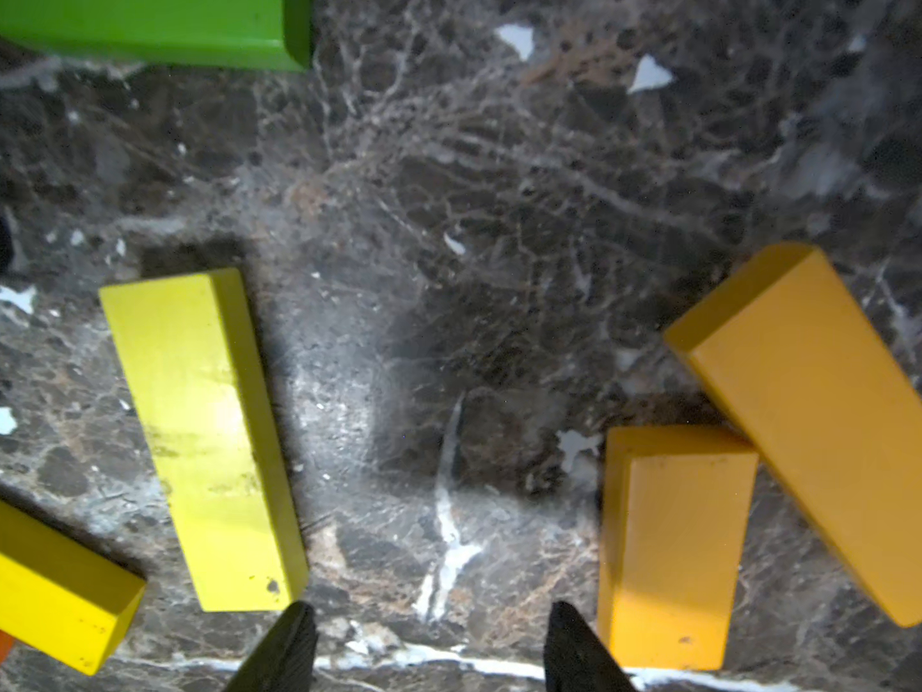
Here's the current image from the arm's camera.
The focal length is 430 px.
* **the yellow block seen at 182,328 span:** 8.8 centimetres.
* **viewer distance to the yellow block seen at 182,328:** 9.9 centimetres.
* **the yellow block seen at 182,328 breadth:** 3.1 centimetres.
